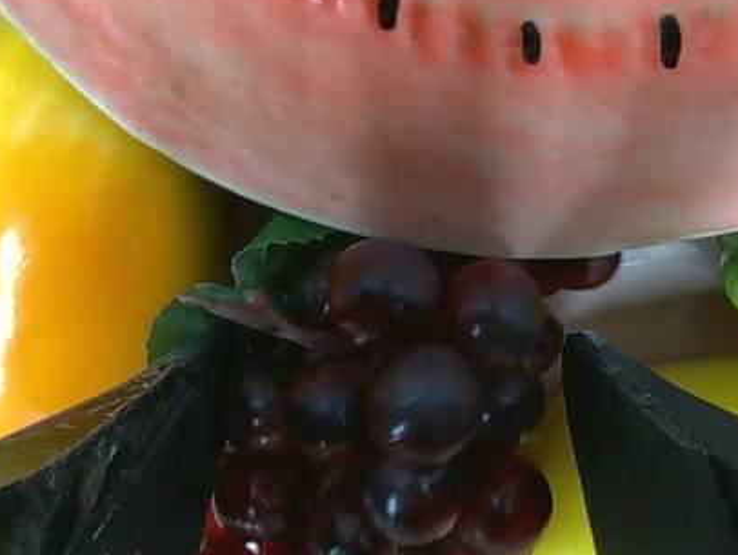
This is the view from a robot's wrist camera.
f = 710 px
Checking: how far is the watermelon slice at (437,39) from the spot at (584,261), in millimetres? No need to be exact. Leave out the unit.
=> 57
How much is the distance from the spot at (451,361) to the spot at (199,501), in millimetres? No need to be exact. Leave out the unit.
=> 50
Now determine: the spot at (584,261) or the watermelon slice at (437,39), which is farther from the camera?
=> spot at (584,261)
